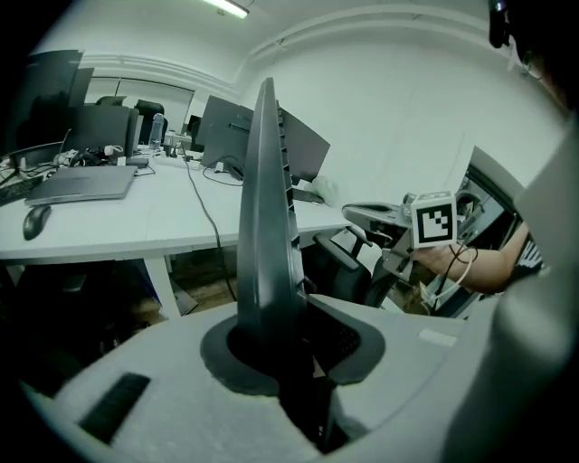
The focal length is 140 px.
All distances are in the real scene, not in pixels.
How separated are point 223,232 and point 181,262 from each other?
1035 millimetres

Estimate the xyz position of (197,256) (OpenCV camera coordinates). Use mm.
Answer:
(-850, 244, 1100)

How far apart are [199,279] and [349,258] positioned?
108.2cm

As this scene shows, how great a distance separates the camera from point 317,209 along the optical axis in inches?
34.74

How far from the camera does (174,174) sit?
454 millimetres

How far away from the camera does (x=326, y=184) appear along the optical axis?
1074 mm

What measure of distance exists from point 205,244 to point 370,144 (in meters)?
1.434

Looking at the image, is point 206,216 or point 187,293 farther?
point 187,293

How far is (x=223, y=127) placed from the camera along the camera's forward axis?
0.576m

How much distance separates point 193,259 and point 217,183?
860mm

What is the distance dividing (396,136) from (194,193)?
59.06 inches

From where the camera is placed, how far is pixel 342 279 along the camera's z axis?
28.84 inches

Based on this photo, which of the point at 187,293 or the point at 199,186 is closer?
the point at 199,186

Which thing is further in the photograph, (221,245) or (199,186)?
(199,186)

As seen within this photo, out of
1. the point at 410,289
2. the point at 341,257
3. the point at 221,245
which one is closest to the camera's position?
the point at 221,245

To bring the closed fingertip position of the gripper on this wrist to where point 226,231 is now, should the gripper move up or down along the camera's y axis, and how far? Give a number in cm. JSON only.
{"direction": "up", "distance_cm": 5.0}

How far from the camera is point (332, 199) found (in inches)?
44.44

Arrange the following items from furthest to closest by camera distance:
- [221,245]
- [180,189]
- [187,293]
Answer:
[187,293] → [180,189] → [221,245]

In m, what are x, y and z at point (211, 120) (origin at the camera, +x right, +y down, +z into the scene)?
(-0.500, -0.691, 0.653)

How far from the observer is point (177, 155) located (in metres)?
0.568

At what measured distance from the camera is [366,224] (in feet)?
0.665

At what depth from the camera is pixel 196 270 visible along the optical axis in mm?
983

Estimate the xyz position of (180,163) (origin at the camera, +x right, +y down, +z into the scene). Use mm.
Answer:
(-552, -335, 536)

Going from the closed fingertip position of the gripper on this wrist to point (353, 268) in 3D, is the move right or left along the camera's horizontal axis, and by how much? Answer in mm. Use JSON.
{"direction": "right", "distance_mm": 248}

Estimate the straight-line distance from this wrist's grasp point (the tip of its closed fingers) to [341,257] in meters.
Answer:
0.497

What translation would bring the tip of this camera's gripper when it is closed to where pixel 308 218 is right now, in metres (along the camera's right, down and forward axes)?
(0.076, -0.109, 0.540)

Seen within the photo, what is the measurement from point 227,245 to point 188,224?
11.0 centimetres
